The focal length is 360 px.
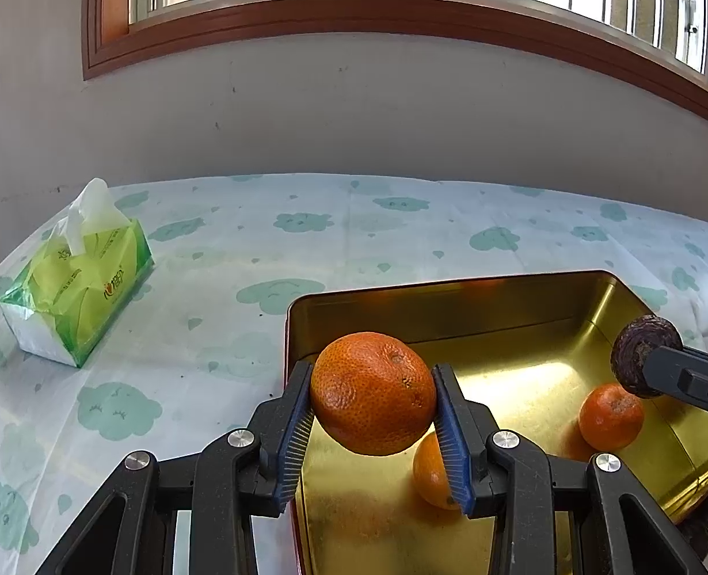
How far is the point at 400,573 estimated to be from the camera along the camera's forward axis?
11.8 cm

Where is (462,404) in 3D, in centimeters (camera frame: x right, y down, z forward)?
(3.1, 3.4, 9.4)

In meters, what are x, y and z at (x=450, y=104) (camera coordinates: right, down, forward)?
(0.158, -0.306, 0.521)

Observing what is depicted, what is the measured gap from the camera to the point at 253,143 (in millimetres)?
587

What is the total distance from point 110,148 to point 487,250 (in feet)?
2.494

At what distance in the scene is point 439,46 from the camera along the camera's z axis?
0.466 m

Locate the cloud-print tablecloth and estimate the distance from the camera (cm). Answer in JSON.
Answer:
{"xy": [198, 247], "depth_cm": 33.8}

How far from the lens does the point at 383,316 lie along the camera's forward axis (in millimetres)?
216

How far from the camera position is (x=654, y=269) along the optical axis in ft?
1.042

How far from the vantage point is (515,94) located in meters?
0.494

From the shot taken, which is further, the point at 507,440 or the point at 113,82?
the point at 113,82

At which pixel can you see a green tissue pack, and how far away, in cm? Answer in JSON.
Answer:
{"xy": [77, 293], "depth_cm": 20.2}

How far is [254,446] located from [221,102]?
0.632 m

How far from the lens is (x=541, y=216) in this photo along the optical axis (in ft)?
1.359

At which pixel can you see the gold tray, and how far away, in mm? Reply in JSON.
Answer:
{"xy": [428, 301], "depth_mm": 215}

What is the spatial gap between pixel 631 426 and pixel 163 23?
812 millimetres

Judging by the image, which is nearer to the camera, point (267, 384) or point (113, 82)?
point (267, 384)

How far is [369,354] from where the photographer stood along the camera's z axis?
0.106 m

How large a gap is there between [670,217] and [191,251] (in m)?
0.769
